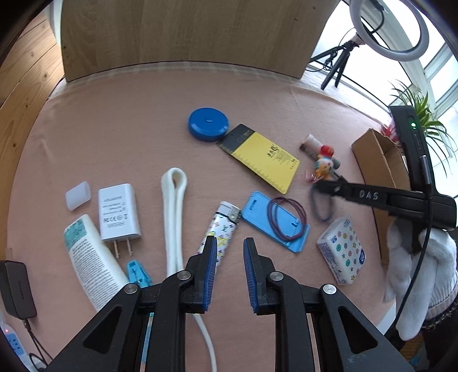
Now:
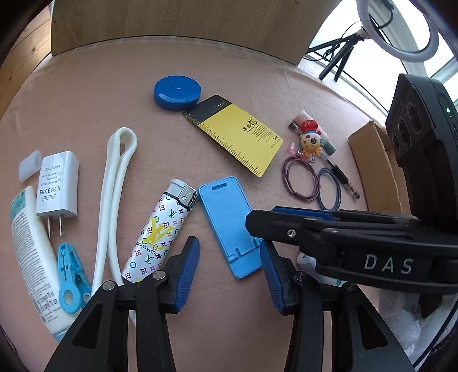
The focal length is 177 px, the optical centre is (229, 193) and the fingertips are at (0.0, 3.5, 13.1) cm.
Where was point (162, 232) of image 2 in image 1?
[218, 243]
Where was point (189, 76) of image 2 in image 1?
[216, 108]
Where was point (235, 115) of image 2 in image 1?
[259, 142]
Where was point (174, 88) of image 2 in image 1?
[206, 121]
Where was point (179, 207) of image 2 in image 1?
[229, 223]
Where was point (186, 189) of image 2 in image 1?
[233, 209]
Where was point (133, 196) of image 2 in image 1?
[188, 218]
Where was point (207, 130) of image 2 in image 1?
[239, 157]
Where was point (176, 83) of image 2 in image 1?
[206, 116]
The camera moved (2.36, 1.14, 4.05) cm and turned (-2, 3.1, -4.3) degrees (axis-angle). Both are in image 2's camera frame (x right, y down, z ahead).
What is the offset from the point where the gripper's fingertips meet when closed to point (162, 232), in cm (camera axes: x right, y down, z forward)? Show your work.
In image 1: (218, 243)
Lens distortion: too large to triangulate
Estimated depth ≈ 10.8 cm
Right of the camera ≈ -4.4 cm
Down from the camera ≈ 2.6 cm
Offset = (right, down, depth) − fingertips = (-4.4, 2.6, 10.8) − (0.0, 3.5, 13.1) = (-4.4, -0.9, -2.3) cm
Between the fingers? maybe
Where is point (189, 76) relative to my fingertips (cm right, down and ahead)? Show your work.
In image 1: (216, 108)
Lens distortion: too large to triangulate
Estimated depth ≈ 17.5 cm
Right of the camera ≈ -4.7 cm
Down from the camera ≈ -14.1 cm
Offset = (right, down, depth) − fingertips = (-4.7, -14.1, 17.5) − (0.0, 3.5, 13.1) = (-4.7, -17.6, 4.4) cm
Between the fingers? no
